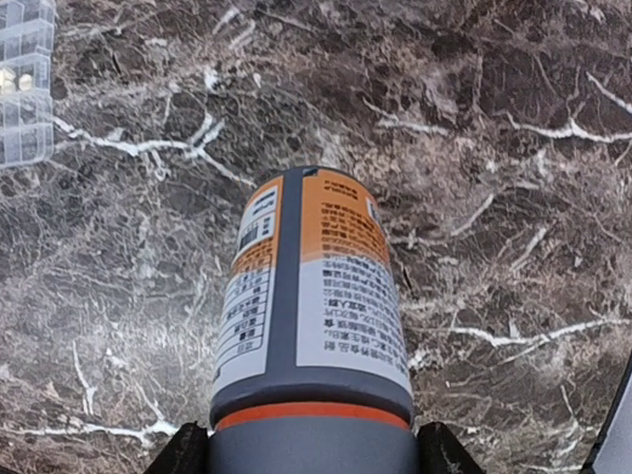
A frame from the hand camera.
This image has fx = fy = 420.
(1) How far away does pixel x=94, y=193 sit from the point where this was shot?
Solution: The camera is 26.0cm from pixel x=94, y=193.
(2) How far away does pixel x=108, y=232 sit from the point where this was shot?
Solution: The camera is 26.6cm from pixel x=108, y=232.
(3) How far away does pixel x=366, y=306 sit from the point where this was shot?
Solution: The camera is 10.4cm from pixel x=366, y=306.
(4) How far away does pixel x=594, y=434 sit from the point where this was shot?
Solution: The camera is 32.5cm from pixel x=594, y=434.
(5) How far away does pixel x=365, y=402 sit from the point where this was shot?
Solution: The camera is 8.5cm from pixel x=365, y=402.
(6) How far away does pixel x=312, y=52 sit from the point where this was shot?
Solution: The camera is 25.0cm from pixel x=312, y=52.
